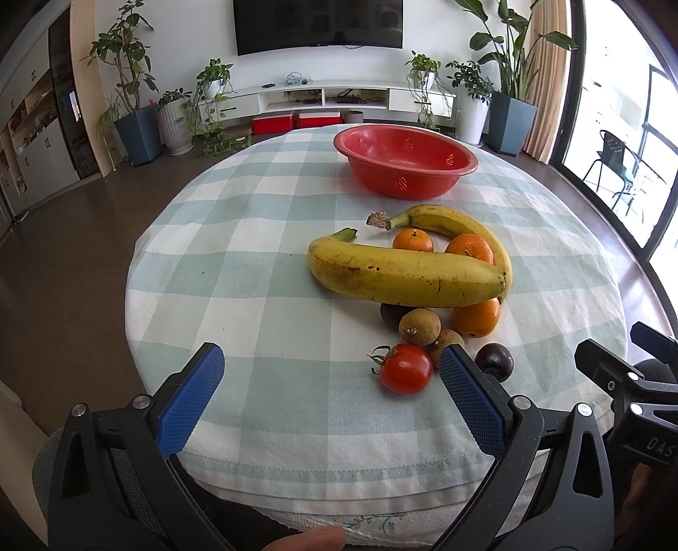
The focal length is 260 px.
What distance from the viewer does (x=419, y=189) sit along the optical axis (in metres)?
0.278

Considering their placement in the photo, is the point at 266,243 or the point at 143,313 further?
the point at 266,243

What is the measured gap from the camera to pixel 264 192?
326 mm

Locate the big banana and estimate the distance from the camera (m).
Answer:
(406, 277), 0.154 m

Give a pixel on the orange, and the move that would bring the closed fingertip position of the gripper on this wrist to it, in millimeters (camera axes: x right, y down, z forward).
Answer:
[475, 315], offset (101, -3, 30)

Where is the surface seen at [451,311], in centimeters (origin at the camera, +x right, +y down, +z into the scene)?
(9.6, 3.4, 19.2)

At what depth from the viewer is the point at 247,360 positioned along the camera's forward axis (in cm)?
17.2

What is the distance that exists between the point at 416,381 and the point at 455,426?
0.148 feet

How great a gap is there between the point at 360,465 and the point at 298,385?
6.7 cm

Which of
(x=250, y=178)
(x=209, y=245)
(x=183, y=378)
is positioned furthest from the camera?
(x=250, y=178)

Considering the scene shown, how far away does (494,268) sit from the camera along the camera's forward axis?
14.2 centimetres

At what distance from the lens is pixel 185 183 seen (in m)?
1.474

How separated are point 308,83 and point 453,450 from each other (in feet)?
7.423

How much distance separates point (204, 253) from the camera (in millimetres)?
248

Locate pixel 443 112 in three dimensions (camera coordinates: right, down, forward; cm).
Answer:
(88.4, -123.3, 163.0)

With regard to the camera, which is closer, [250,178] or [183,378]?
[183,378]

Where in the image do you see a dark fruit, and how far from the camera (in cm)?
[389, 313], 18.0 cm

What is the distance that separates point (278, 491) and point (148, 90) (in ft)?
9.278

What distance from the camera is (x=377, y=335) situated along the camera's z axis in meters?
0.185

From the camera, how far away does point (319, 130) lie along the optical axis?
52.4 cm
